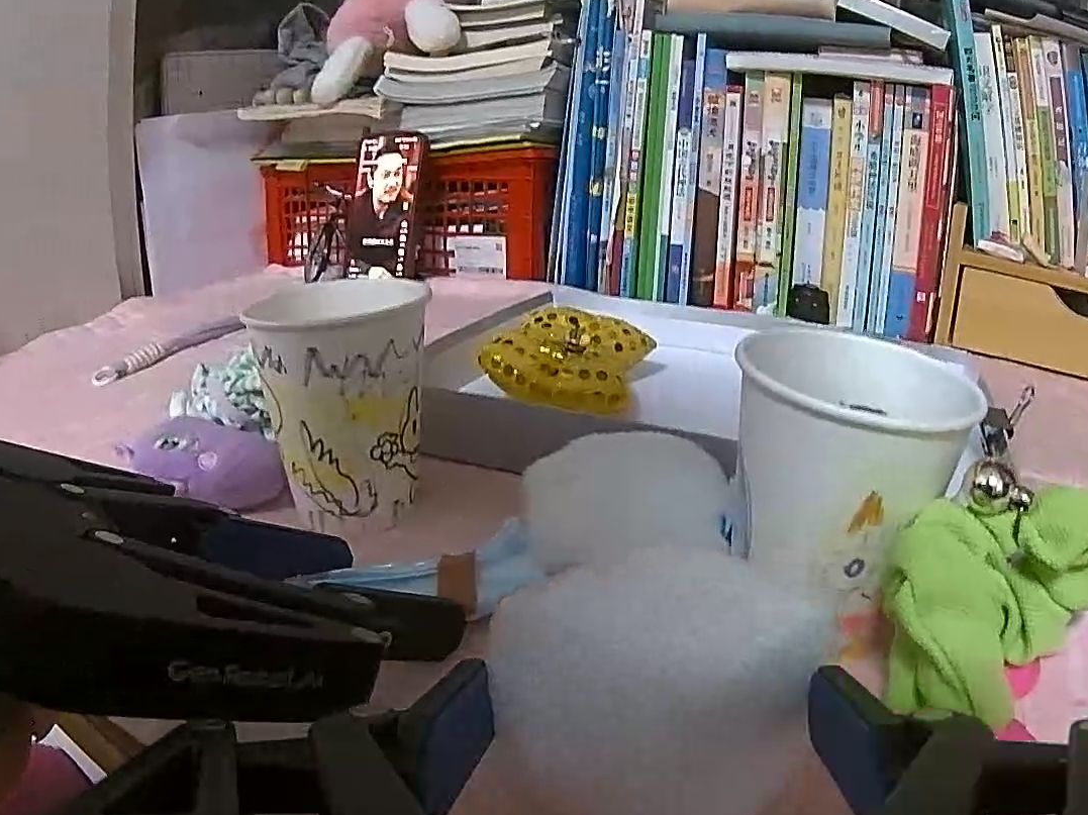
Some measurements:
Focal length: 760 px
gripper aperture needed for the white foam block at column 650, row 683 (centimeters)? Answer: 6
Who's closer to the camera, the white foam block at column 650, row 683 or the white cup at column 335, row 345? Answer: white foam block
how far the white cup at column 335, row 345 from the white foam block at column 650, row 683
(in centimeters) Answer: 18
